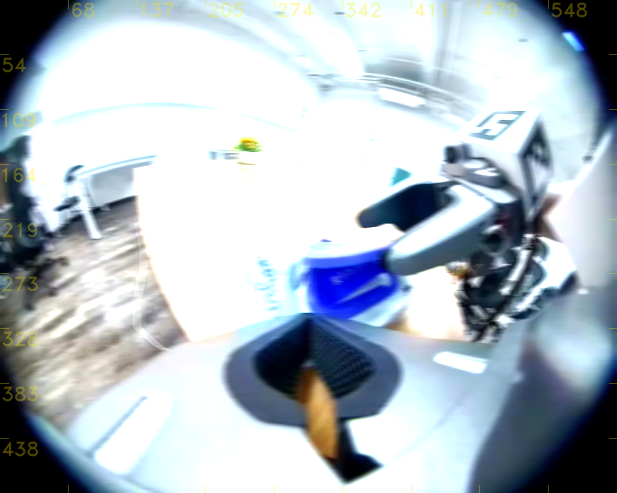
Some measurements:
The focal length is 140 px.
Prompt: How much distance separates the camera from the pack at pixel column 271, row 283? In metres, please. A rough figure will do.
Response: 0.1 m.

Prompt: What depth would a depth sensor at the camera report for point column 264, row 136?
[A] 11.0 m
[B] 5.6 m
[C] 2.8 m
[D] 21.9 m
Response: C

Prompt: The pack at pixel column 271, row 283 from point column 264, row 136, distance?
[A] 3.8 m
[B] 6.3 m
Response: A

